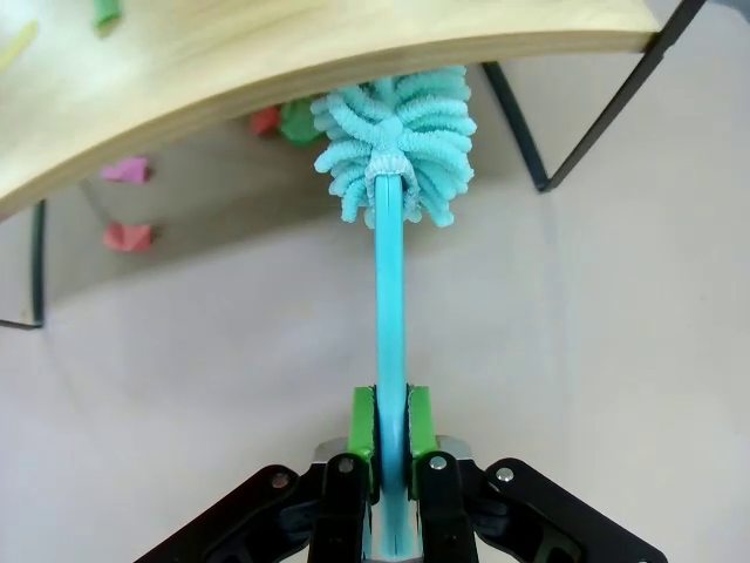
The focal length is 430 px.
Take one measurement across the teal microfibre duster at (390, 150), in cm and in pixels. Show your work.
Actual size ≈ 5.2 cm
Edge pixels: (320, 156), (470, 144)
Apparent size = √((470 − 320)² + (156 − 144)²) = 150 px
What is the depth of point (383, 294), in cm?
13.2
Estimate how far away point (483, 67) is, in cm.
29.0
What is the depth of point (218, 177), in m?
0.279
